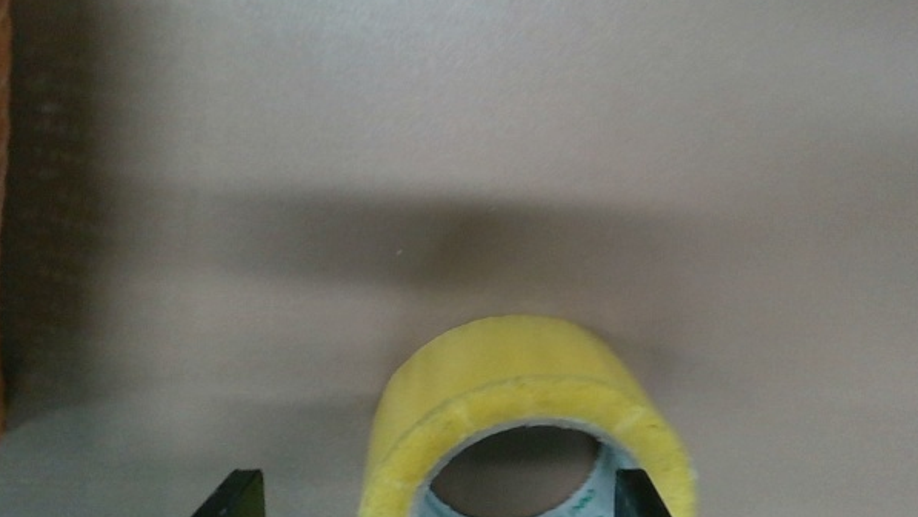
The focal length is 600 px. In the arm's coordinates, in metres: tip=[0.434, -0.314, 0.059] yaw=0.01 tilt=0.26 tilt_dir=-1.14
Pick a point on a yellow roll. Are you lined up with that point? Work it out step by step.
Yellow roll: pixel (495, 374)
Going straight down, the gripper lands at: (438, 443)
Error right in the picture ≈ 0.019 m
Error up in the picture ≈ 0.018 m
Picture right, in the arm's axes = (cos(yaw), sin(yaw)) = (cos(0.01), sin(0.01)) = (1.000, 0.010)
Picture up, in the arm's axes = (-sin(yaw), cos(yaw)) = (-0.010, 1.000)
Move = error right × picture right + error up × picture up = 0.019 × (1.000, 0.010) + 0.018 × (-0.010, 1.000) = (0.019, 0.018) m
Target = tip + move = (0.434, -0.314) + (0.019, 0.018) = (0.453, -0.296) m
Distance to move = √(0.019² + 0.018²) = 0.026 m
Lined up (within 0.02 m)? 0.026 ≥ 0.02, so no
